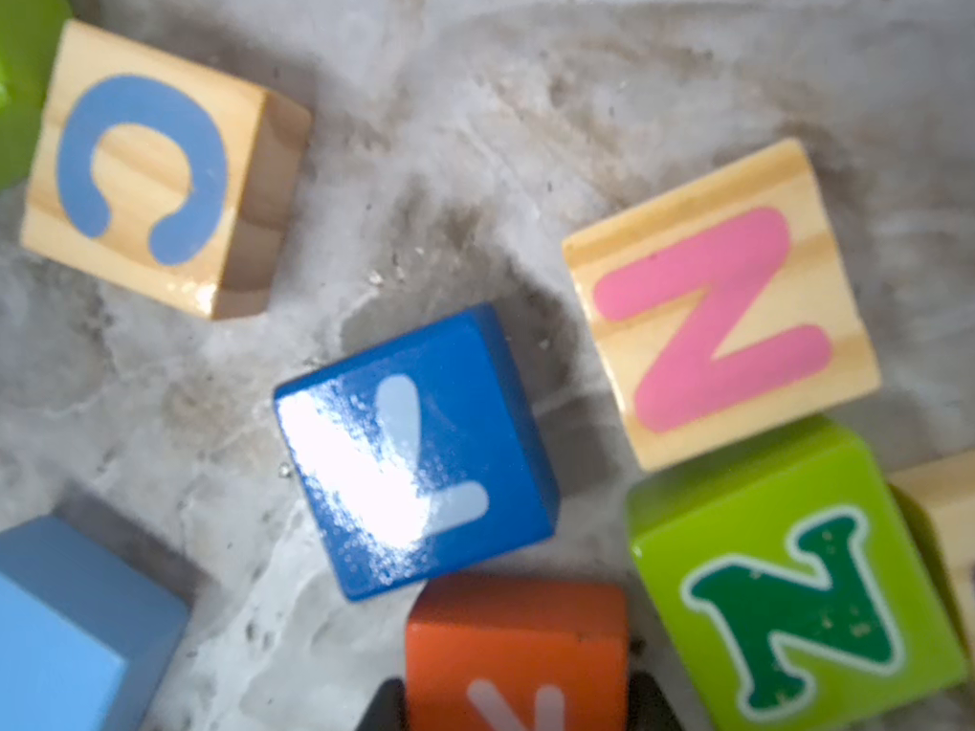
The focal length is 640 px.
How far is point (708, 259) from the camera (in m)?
0.077
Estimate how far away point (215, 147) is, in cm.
8.3
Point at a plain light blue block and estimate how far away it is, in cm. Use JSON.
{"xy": [62, 629], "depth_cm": 9.2}
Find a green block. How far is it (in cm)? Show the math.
Location: (783, 573)
Opposite edges: (674, 642), (907, 532)
Apparent size = √((907 - 674)² + (642 - 532)²) = 258 px
Actual size ≈ 2.9 cm
Distance from the camera = focal length × actual size / apparent size = 640 × 2.9 / 258 = 7.2 cm
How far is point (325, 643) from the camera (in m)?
0.103
